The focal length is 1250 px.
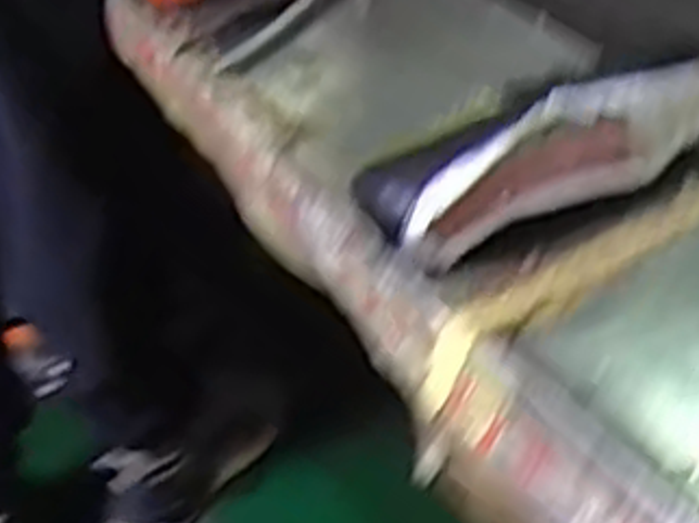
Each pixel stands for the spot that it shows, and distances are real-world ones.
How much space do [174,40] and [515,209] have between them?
35.2cm

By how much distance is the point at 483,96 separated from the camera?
742mm

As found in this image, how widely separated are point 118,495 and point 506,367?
88.4cm

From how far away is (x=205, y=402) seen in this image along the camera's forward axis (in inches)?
56.88

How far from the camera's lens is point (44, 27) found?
1.065 meters

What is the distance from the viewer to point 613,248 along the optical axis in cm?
69.4

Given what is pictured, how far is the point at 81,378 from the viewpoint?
1.341 meters

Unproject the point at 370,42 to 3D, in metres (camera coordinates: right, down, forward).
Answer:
(0.017, -0.174, 0.996)

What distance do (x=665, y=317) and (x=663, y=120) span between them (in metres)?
0.114

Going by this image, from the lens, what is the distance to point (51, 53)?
1.085m

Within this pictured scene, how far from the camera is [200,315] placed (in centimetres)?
138.5

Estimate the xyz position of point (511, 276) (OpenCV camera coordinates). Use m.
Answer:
(0.089, 0.008, 0.685)

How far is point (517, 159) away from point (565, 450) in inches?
6.70

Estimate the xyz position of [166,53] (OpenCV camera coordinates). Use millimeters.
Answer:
(-133, -153, 937)

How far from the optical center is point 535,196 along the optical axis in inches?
27.41

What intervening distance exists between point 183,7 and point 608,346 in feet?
1.582

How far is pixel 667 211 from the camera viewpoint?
0.711 metres
